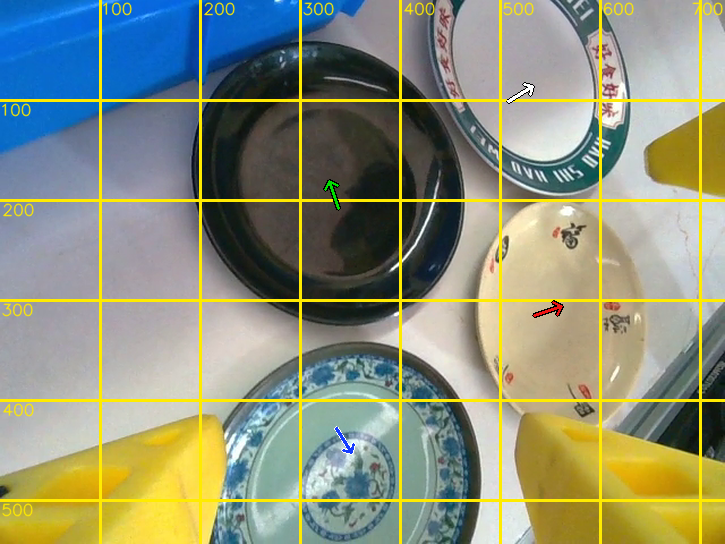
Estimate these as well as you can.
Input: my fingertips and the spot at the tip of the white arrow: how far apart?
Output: 0.300 m
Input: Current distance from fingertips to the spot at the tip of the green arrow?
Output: 0.171 m
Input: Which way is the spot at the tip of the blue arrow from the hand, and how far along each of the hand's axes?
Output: left: 0.008 m, down: 0.115 m, forward: 0.100 m
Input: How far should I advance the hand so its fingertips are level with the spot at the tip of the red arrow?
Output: 0.197 m
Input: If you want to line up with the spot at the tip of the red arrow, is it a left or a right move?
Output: right
